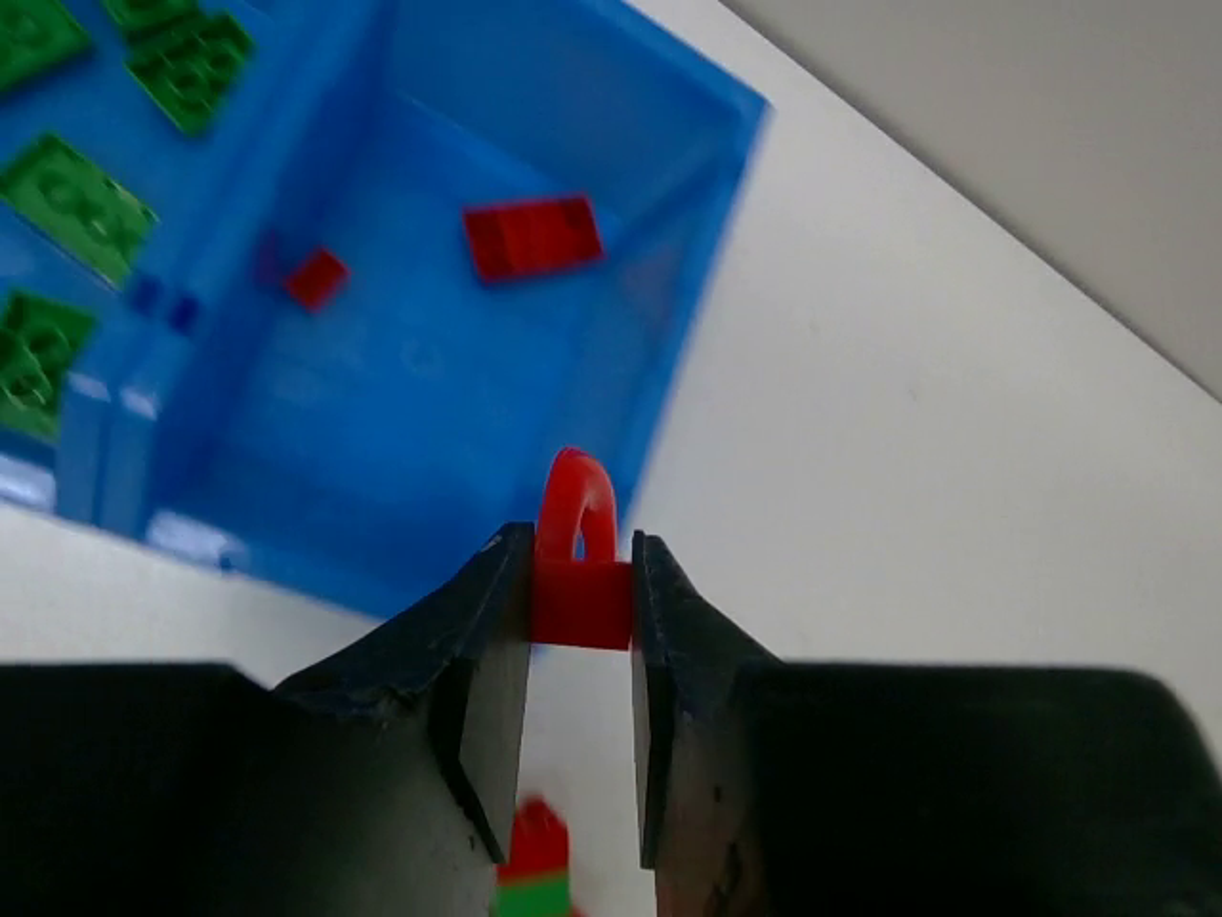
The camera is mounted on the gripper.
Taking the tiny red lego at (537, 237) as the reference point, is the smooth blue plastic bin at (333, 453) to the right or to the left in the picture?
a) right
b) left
b) left
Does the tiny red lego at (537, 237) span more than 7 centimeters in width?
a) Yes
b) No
b) No
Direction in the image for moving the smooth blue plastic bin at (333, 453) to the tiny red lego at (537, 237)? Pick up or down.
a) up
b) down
a) up
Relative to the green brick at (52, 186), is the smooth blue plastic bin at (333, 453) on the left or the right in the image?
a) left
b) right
b) right
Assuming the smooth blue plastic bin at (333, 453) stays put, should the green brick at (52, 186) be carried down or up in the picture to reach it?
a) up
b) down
b) down
